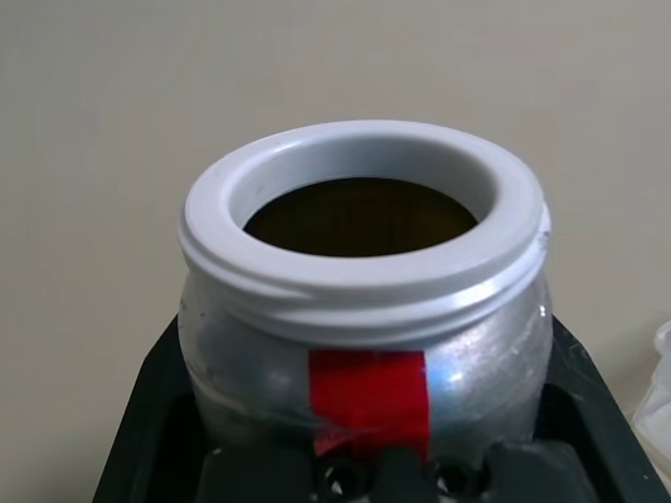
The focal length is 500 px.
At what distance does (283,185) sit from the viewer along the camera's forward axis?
0.10m

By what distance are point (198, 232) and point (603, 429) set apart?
0.07 metres

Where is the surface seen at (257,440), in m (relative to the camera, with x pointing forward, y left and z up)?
(0.071, 0.011, -0.027)

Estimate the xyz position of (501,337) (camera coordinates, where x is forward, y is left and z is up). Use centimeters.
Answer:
(7.4, -2.4, -1.3)

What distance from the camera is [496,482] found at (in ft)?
0.20

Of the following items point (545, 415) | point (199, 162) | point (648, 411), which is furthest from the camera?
point (199, 162)

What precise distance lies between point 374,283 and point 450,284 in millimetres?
10

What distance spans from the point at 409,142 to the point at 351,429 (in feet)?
0.18

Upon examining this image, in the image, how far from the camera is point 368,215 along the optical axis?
104mm

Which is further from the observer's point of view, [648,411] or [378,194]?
[648,411]

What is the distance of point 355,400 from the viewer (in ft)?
0.21

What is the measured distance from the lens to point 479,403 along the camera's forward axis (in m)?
0.07

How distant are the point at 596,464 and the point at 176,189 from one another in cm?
26.9

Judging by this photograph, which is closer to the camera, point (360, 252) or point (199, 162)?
point (360, 252)

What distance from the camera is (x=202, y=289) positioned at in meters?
0.07

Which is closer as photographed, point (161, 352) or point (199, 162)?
point (161, 352)

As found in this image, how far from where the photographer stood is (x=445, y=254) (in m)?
0.07

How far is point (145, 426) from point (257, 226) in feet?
0.14

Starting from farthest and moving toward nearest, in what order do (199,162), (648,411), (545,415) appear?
(199,162) → (648,411) → (545,415)

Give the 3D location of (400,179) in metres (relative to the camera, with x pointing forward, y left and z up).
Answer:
(0.099, -0.013, 0.014)

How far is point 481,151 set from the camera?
9.1cm

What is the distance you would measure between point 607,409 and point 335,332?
1.75 inches

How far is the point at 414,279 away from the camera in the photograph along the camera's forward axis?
0.06 m
